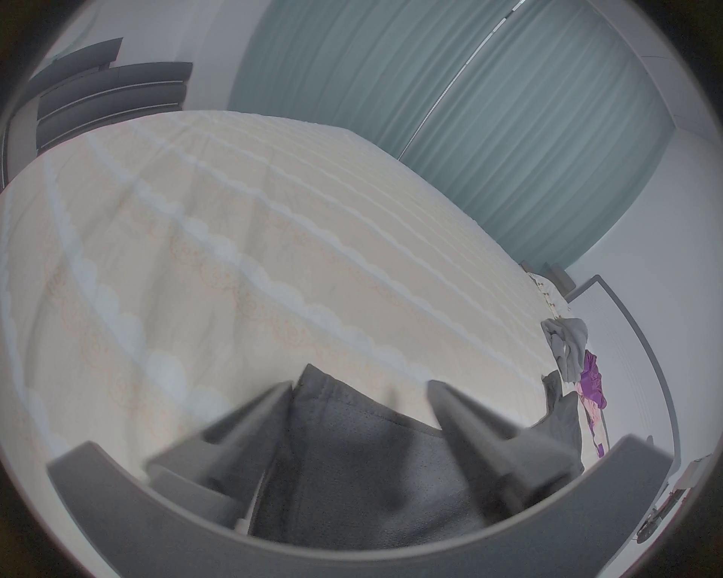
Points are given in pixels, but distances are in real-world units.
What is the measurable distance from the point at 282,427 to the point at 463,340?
190 millimetres

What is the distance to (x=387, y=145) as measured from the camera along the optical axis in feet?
3.832

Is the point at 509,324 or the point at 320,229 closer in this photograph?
the point at 320,229

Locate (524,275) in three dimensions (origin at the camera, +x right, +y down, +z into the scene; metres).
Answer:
(0.918, -0.075, 0.899)

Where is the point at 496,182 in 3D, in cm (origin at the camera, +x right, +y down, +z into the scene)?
(94.7, -74.4, 109.1)

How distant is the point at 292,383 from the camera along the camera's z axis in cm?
9.2

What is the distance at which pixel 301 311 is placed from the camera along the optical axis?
12.1 cm

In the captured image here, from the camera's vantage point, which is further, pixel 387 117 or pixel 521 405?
pixel 387 117

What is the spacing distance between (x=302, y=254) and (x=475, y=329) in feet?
0.718

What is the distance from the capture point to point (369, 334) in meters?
0.137

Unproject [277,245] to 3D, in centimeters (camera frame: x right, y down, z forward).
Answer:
(-6.5, -3.4, 14.2)

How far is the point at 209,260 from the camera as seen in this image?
0.342 feet

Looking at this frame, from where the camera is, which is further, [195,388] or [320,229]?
[320,229]

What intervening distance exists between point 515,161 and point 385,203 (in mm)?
1385

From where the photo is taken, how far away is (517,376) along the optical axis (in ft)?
0.705

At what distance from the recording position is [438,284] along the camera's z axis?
239 mm

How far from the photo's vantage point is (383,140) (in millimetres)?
1154

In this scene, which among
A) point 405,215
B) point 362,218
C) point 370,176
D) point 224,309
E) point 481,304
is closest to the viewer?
point 224,309

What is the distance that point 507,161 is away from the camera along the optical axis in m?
0.978

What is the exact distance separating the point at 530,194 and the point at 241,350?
1.750m

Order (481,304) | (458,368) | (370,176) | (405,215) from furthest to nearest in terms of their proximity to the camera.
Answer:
(370,176) → (405,215) → (481,304) → (458,368)

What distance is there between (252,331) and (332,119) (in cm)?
163.7

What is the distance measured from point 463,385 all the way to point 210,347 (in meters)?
0.191
